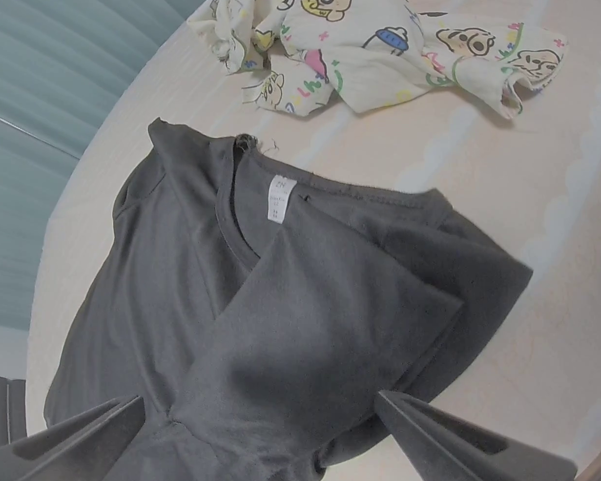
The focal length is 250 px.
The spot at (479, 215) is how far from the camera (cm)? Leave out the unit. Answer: 12.0
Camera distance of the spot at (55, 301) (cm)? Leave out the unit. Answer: 40.7
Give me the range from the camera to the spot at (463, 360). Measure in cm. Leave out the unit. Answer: 9.3
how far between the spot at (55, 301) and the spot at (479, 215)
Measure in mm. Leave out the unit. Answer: 733
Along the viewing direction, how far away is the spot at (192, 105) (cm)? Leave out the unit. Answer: 34.1
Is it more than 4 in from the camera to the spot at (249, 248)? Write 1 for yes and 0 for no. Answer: 1
